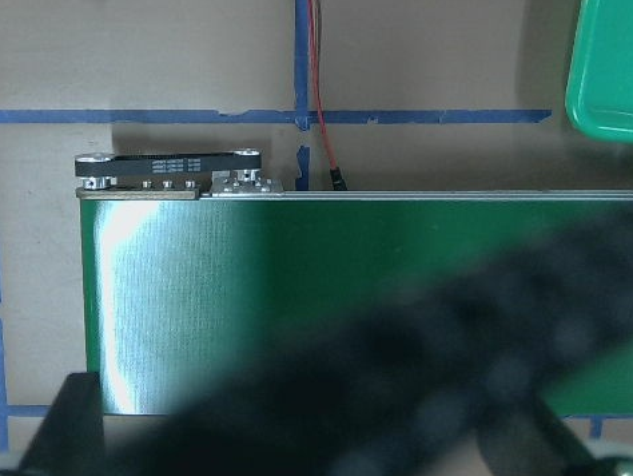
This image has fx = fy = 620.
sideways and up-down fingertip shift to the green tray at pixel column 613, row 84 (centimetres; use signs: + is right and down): +26.2, -7.9
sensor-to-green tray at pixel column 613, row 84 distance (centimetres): 45.4
